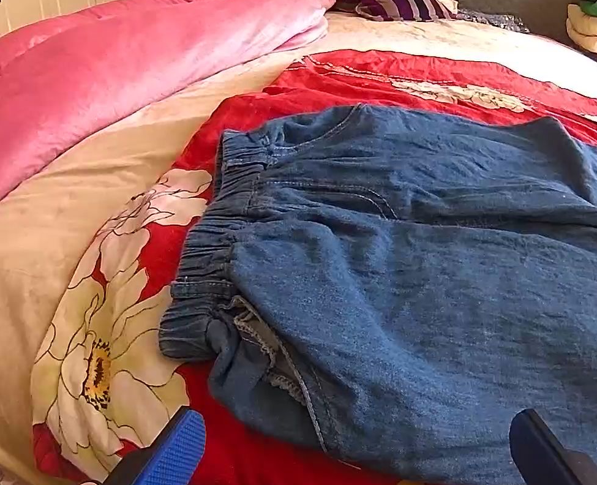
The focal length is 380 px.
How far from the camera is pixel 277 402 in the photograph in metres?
0.16

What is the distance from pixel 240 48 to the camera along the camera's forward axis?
68.6 centimetres

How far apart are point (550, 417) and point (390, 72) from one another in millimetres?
557

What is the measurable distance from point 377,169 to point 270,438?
0.19 metres

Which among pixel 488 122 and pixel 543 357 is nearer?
pixel 543 357

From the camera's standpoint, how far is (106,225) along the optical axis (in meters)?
0.29

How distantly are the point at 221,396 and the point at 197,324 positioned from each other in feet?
0.13

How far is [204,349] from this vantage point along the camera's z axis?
0.589 feet

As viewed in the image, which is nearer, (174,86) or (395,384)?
(395,384)

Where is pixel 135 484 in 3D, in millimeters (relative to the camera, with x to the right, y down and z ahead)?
(-40, 51, 66)

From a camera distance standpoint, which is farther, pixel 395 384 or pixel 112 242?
pixel 112 242

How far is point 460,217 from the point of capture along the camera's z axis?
0.25m

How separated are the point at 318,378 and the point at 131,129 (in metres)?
0.46

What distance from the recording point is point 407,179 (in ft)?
0.86

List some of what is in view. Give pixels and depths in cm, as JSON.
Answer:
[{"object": "pants", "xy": [473, 297], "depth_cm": 19.5}]

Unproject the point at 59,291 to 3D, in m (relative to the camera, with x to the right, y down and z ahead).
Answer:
(-0.188, 0.028, 0.250)

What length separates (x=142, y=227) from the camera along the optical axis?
263 millimetres

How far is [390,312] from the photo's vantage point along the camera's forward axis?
0.19 meters
